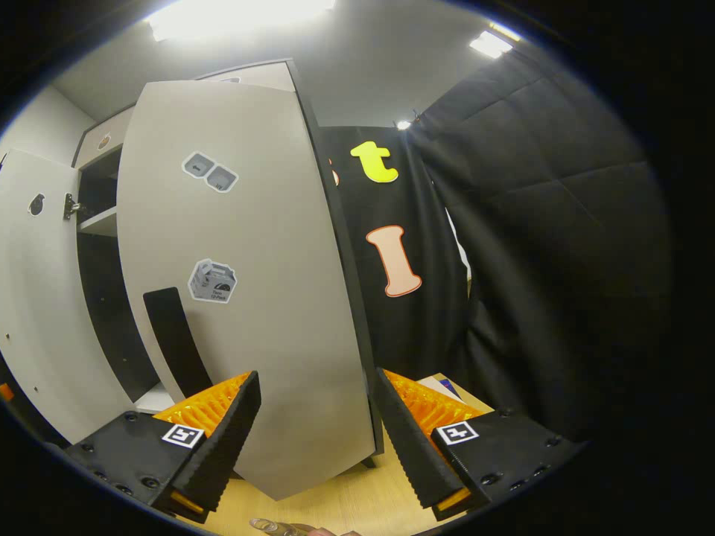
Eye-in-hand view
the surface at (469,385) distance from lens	90.2 centimeters.
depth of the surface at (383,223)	93.6 centimeters.
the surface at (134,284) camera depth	18.8 centimeters.
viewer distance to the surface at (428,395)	10.7 centimeters.
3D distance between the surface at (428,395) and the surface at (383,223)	87.7 centimeters.
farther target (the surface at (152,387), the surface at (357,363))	The surface at (152,387).
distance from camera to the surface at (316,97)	96.5 centimeters.
